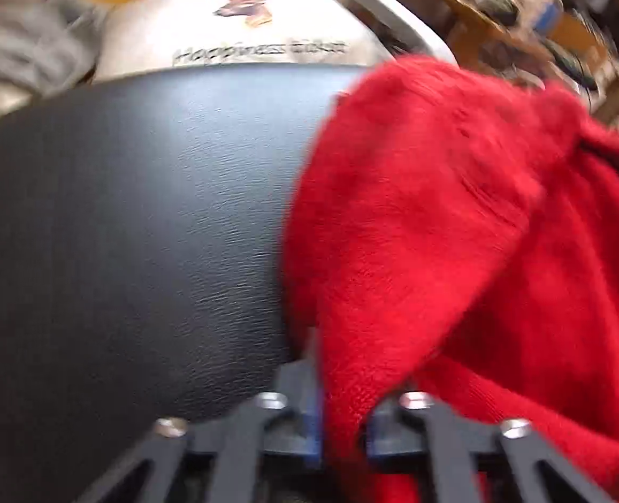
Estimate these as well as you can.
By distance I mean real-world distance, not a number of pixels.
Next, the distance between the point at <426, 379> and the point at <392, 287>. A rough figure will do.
6 centimeters
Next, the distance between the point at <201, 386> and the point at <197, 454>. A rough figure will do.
7 centimeters
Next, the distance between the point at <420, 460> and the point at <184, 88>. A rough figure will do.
27 centimeters
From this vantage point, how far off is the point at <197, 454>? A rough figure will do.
7 centimeters
